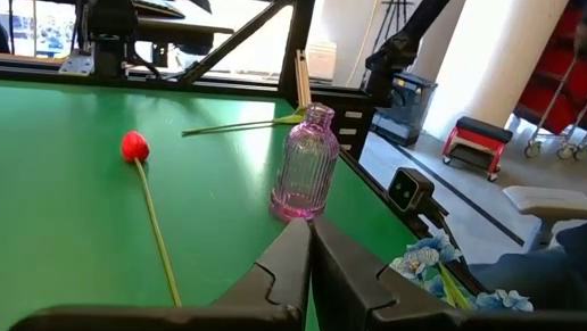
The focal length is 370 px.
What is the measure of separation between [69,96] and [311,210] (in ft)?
1.53

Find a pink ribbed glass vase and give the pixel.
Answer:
[305, 173]

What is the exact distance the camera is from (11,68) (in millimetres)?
616

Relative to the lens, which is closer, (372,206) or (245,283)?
(245,283)

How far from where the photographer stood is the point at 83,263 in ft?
1.01

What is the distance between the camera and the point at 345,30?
3.46 metres

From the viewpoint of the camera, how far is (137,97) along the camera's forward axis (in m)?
0.65

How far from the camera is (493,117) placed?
3.24 metres

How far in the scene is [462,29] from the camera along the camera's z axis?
126.48 inches

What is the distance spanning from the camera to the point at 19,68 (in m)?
0.62

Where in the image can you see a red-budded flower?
(134, 143)

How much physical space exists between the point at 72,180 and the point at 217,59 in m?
0.40

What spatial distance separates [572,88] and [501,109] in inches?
30.09

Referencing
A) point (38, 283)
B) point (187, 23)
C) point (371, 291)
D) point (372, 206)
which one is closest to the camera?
point (371, 291)

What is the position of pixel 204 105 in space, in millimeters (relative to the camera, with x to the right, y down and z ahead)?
(-167, -112, 682)

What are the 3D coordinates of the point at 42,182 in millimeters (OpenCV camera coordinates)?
(-276, 19, 389)

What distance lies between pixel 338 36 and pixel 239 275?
3.43 m

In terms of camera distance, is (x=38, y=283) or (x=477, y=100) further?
(x=477, y=100)

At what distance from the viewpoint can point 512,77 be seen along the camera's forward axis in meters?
3.09
